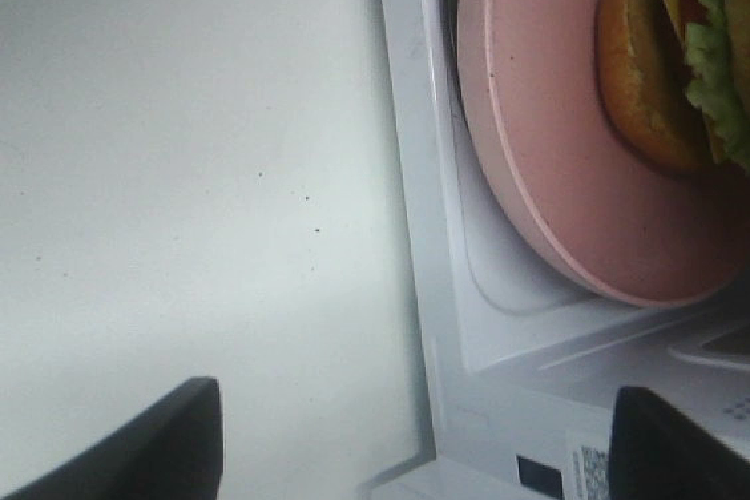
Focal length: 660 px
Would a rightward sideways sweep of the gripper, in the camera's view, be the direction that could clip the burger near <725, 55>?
yes

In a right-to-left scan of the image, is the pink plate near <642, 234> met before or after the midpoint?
before

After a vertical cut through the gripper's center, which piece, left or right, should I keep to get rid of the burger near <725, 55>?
left

